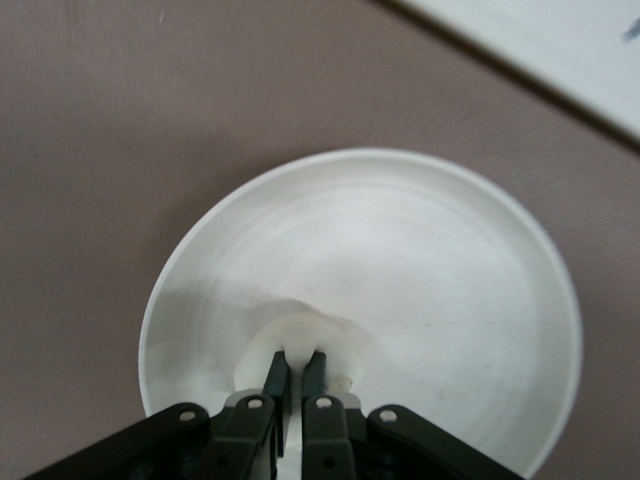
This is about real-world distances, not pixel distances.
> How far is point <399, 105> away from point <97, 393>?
202 mm.
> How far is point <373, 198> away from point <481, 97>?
67 mm.
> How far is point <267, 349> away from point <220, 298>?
32 mm.
